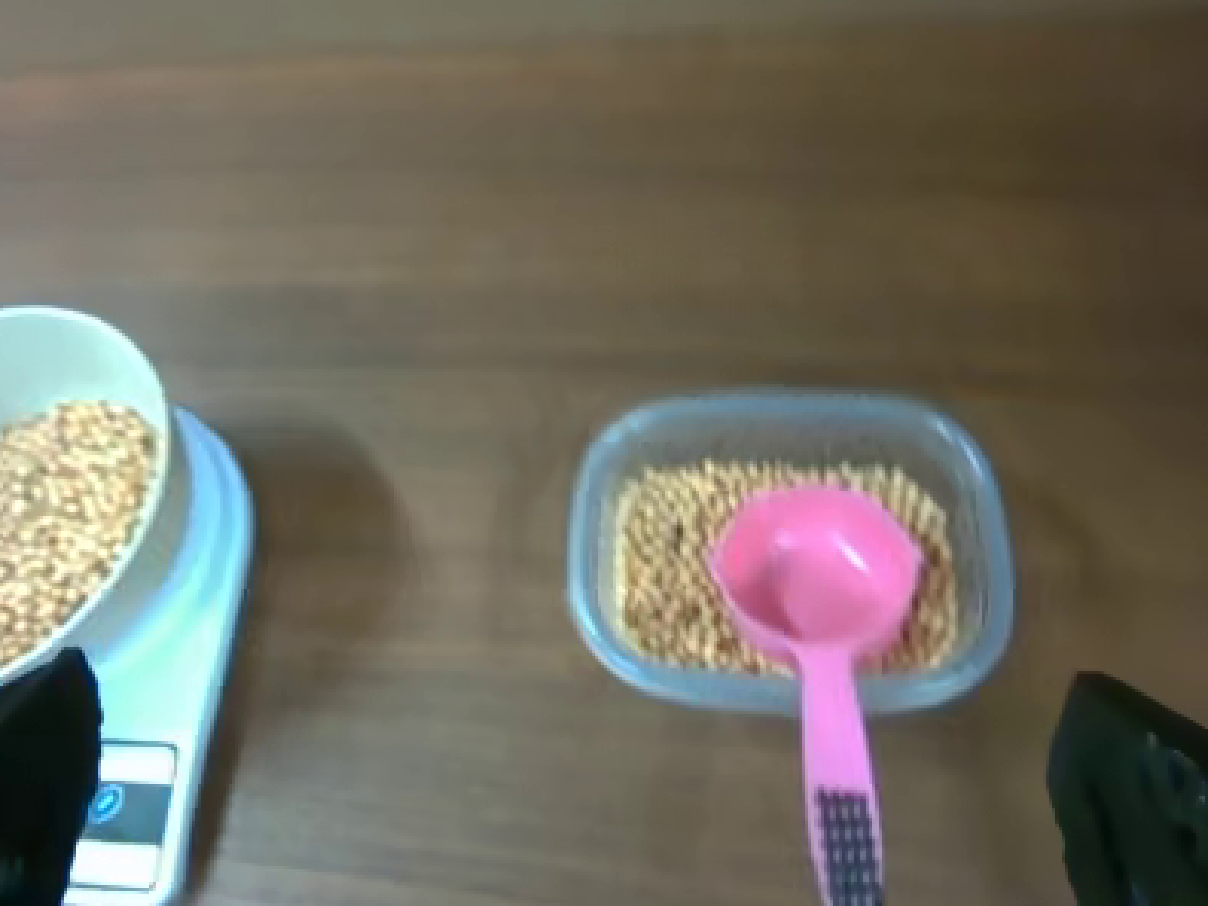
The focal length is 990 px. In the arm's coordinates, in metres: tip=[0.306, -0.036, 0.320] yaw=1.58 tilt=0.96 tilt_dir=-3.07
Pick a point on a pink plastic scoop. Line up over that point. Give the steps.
Pink plastic scoop: at (816, 559)
Spot straight below the gripper: (661, 880)
Gap right in the picture ≈ 0.066 m
Gap up in the picture ≈ 0.112 m
Picture right, in the arm's axes = (cos(yaw), sin(yaw)) = (cos(1.58), sin(1.58)) = (-0.009, 1.000)
Picture up, in the arm's axes = (-sin(yaw), cos(yaw)) = (-1.000, -0.009)
Move = gap right * picture right + gap up * picture up = 0.066 * (-0.009, 1.000) + 0.112 * (-1.000, -0.009) = (-0.113, 0.065) m
Goal = tip + move = (0.306, -0.036) + (-0.113, 0.065) = (0.193, 0.029) m
Distance to move = sqrt((-0.113)^2 + 0.065^2) = 0.130 m
Lined up before moving (within 0.02 m)? 0.130 >= 0.02, so no
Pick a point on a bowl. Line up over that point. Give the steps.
Bowl: at (794, 428)
Spot straight below the gripper: (661, 880)
Gap right in the picture ≈ 0.061 m
Gap up in the picture ≈ 0.161 m
Picture right, in the arm's axes = (cos(yaw), sin(yaw)) = (cos(1.58), sin(1.58)) = (-0.009, 1.000)
Picture up, in the arm's axes = (-sin(yaw), cos(yaw)) = (-1.000, -0.009)
Move = gap right * picture right + gap up * picture up = 0.061 * (-0.009, 1.000) + 0.161 * (-1.000, -0.009) = (-0.162, 0.060) m
Goal = tip + move = (0.306, -0.036) + (-0.162, 0.060) = (0.144, 0.024) m
Distance to move = sqrt((-0.162)^2 + 0.060^2) = 0.173 m
Lined up before moving (within 0.02 m)? 0.173 >= 0.02, so no
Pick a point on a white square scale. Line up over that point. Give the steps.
White square scale: at (166, 663)
Spot straight below the gripper: (661, 880)
Gap right in the picture ≈ -0.209 m
Gap up in the picture ≈ 0.081 m
Picture right, in the arm's axes = (cos(yaw), sin(yaw)) = (cos(1.58), sin(1.58)) = (-0.009, 1.000)
Picture up, in the arm's axes = (-sin(yaw), cos(yaw)) = (-1.000, -0.009)
Move = gap right * picture right + gap up * picture up = -0.209 * (-0.009, 1.000) + 0.081 * (-1.000, -0.009) = (-0.079, -0.210) m
Goal = tip + move = (0.306, -0.036) + (-0.079, -0.210) = (0.227, -0.246) m
Distance to move = sqrt((-0.079)^2 + (-0.210)^2) = 0.224 m
Lined up before moving (within 0.02 m)? 0.224 >= 0.02, so no
